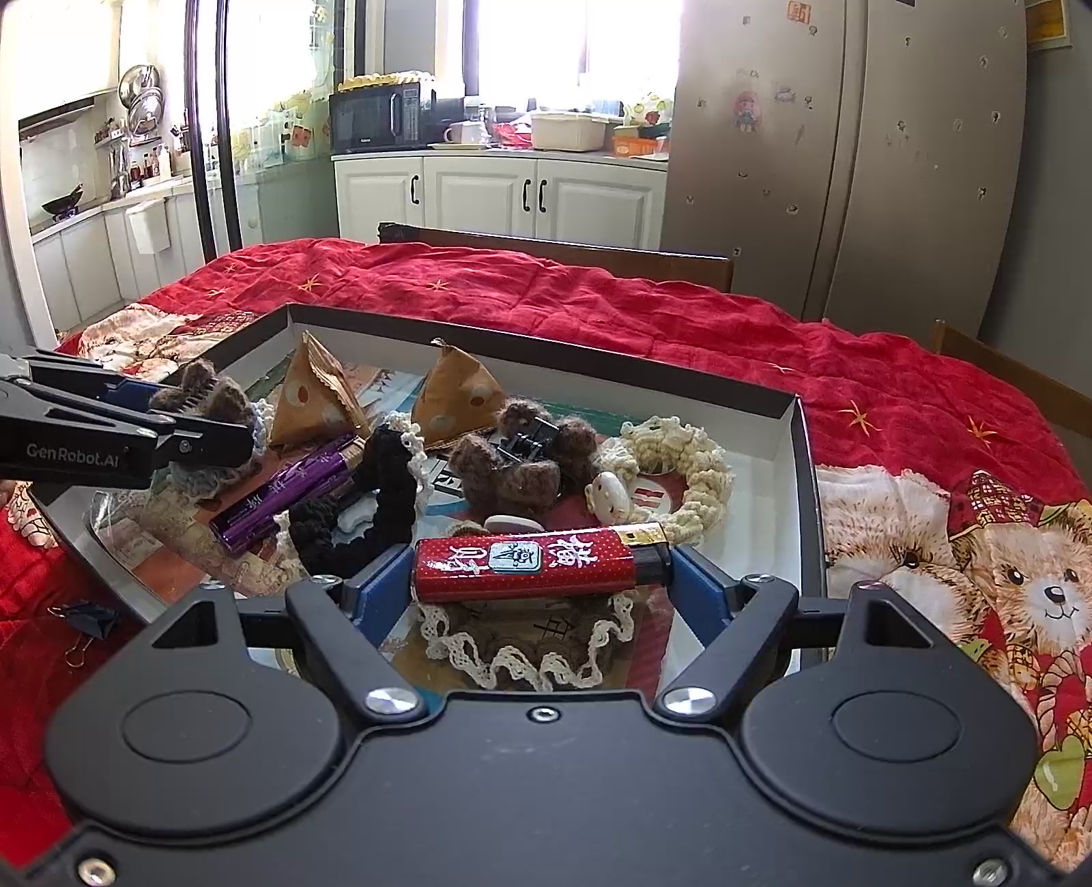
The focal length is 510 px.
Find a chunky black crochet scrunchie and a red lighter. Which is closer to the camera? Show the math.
Chunky black crochet scrunchie: at (384, 466), depth ≈ 17.8 cm
Red lighter: at (605, 559), depth ≈ 13.7 cm
Depths: 13.7 < 17.8
Answer: red lighter
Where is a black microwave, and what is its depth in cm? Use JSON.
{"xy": [369, 118], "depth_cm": 162.2}
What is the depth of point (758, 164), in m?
0.995
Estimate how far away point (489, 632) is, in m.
0.144
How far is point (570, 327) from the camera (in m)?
0.357
